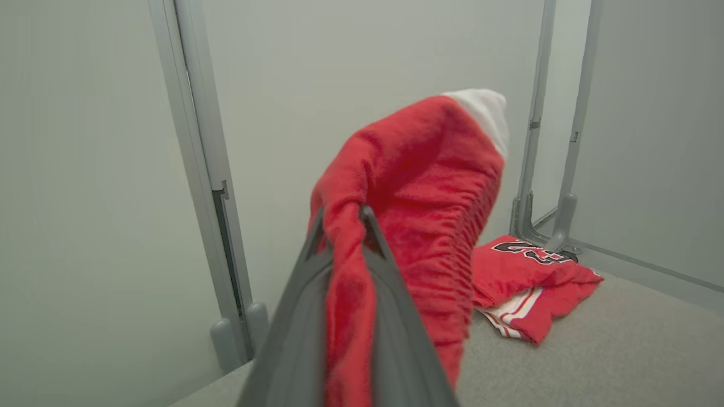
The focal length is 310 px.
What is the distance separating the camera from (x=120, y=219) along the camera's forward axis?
420mm

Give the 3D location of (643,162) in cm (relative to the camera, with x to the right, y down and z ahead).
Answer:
(70.7, -10.4, 76.2)

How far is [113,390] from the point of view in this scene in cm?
47.2

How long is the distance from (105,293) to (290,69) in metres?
0.447

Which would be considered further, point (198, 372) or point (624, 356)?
point (198, 372)

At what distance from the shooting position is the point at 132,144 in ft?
1.330

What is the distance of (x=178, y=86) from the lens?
0.420 metres

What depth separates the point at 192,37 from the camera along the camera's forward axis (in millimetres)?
417

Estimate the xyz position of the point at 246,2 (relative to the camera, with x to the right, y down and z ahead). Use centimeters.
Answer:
(-17.4, -30.4, 44.2)

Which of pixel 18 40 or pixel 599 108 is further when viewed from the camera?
pixel 599 108

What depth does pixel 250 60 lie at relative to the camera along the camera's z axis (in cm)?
46.8

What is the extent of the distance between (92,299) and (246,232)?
23.7 centimetres

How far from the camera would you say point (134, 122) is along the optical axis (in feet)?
1.311

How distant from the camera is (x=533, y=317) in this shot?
0.377 meters

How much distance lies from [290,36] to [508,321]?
52.1 cm

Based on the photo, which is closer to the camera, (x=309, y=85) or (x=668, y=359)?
(x=668, y=359)

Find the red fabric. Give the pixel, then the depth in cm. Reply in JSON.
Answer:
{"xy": [428, 183], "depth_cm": 11.2}

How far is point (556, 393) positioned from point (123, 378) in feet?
1.993
